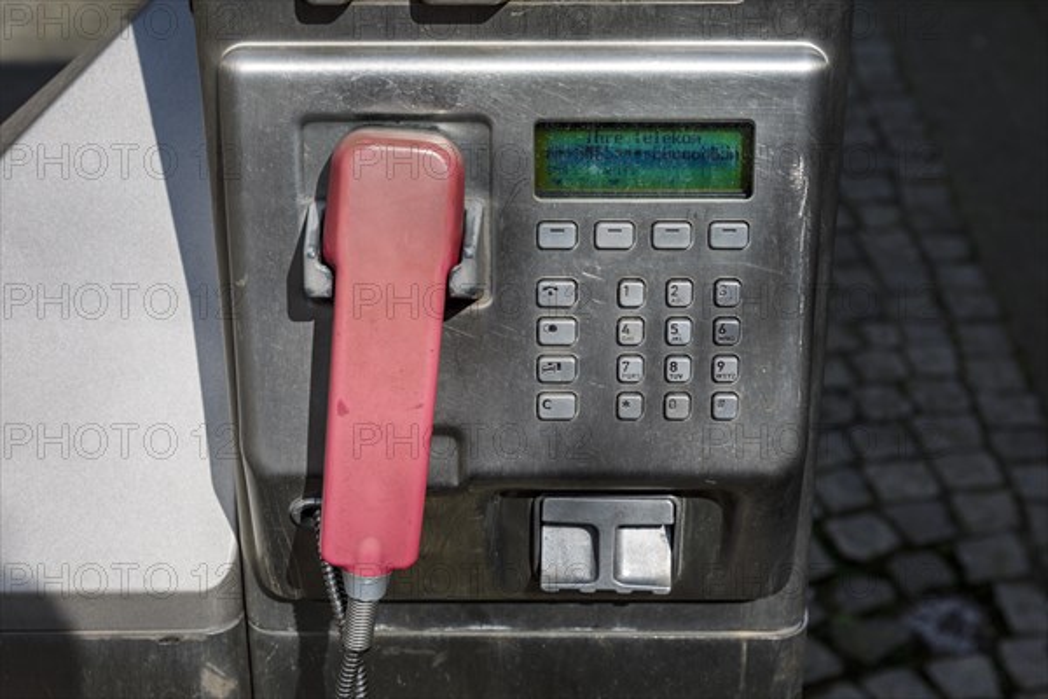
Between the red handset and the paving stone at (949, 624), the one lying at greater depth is the paving stone.
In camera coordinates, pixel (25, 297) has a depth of 4.5 feet.
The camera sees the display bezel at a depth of 4.0 feet.
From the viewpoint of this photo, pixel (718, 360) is 4.1 feet away.
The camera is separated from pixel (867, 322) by 9.4 feet.
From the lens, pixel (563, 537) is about 4.3 feet away.
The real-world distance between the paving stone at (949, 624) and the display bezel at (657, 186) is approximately 4.0 feet.
